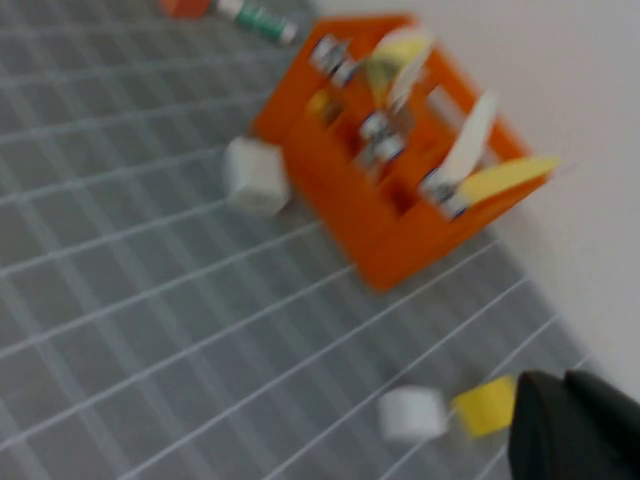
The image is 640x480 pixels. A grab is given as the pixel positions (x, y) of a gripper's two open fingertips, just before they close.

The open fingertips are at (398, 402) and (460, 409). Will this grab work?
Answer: No

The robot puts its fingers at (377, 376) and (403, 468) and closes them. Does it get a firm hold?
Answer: Yes

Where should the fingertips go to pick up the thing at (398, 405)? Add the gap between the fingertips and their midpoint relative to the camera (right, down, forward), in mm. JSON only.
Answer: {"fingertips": [[397, 379], [411, 468]], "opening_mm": 68, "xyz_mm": [64, 126, 456]}

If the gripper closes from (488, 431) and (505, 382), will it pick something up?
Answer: No

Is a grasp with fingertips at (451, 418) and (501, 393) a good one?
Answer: Yes

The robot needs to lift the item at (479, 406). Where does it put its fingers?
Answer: [[452, 381], [496, 433]]

